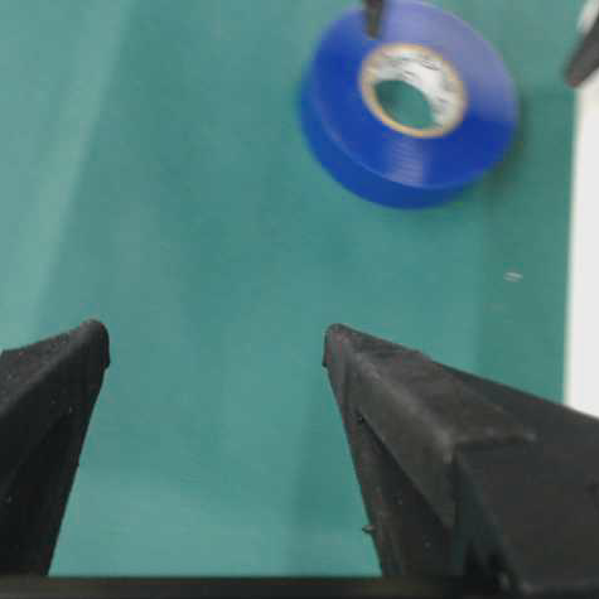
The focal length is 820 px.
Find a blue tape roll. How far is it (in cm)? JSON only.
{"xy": [401, 167], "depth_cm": 27.3}
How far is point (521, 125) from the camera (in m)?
0.309
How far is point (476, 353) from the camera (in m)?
0.277
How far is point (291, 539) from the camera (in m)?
0.248
